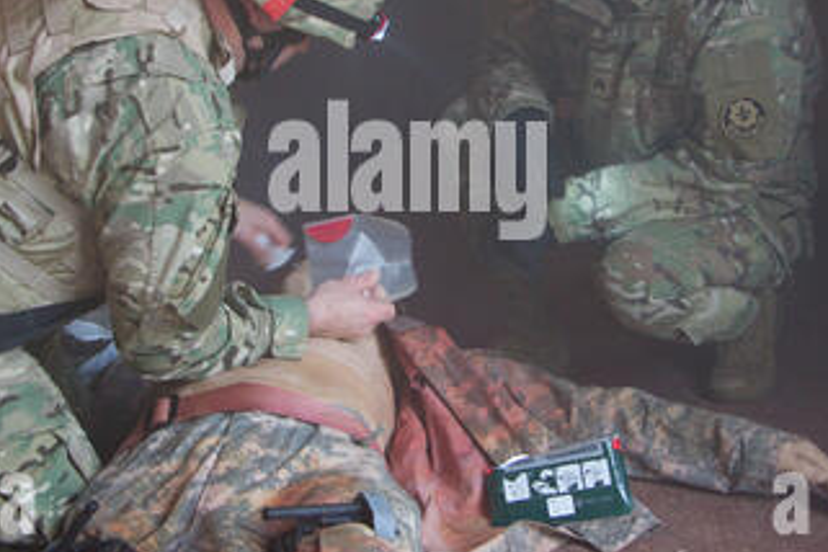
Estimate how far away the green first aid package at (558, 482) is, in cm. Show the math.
Endpoints: (485, 501), (627, 474)
True size: about 24.9 cm
Size in pixels = sqrt((627 - 485)^2 + (501 - 474)^2) = 145 px
Focal length: about 1000 px
Depth = focal length * true size / size in pixels = 1000 * 24.9 / 145 = 171.7 cm
